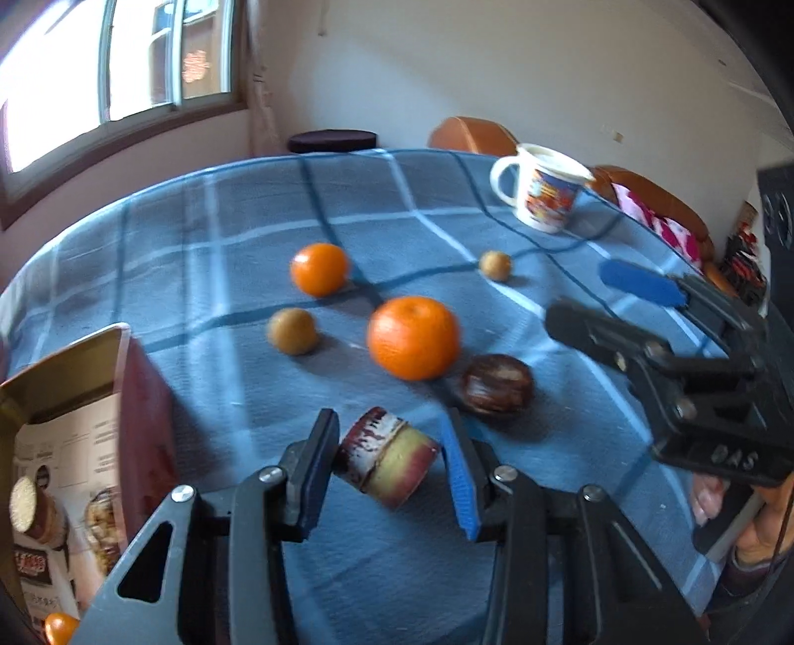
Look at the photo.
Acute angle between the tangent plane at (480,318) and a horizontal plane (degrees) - 0°
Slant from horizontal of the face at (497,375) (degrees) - 13°
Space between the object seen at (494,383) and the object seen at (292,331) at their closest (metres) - 0.081 m
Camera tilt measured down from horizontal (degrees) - 44°
